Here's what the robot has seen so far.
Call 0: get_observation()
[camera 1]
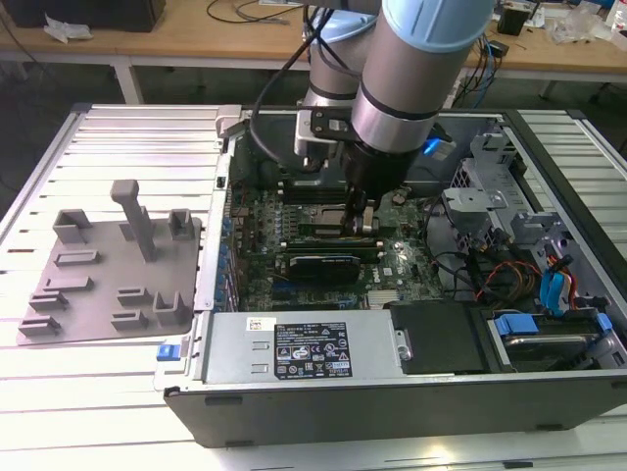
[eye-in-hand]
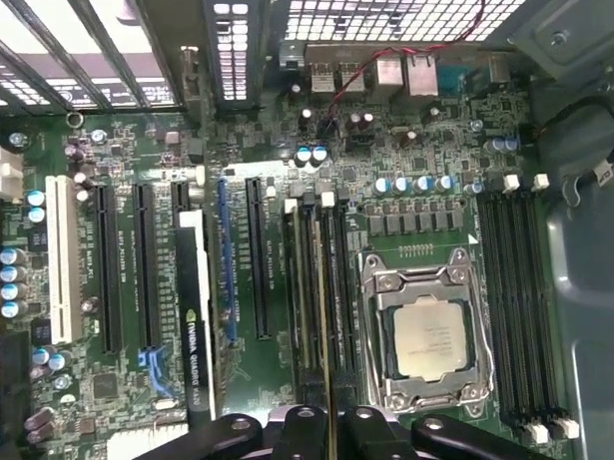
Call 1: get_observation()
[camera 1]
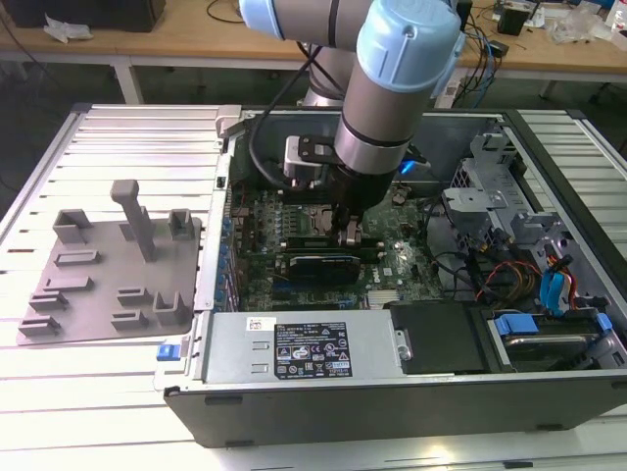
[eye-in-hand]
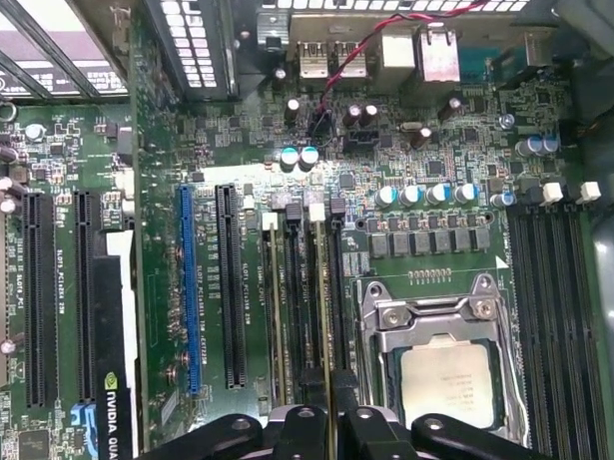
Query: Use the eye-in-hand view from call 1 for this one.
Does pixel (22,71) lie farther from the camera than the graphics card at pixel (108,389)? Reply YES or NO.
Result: YES
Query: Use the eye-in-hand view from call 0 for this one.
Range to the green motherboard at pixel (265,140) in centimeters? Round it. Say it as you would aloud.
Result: twenty-three centimetres
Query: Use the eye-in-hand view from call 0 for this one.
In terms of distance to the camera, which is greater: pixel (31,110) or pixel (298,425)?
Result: pixel (31,110)
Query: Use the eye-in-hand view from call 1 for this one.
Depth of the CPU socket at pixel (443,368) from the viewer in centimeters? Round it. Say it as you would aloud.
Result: eighteen centimetres
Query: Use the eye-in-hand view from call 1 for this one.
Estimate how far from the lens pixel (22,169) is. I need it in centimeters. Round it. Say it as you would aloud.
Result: seventeen centimetres
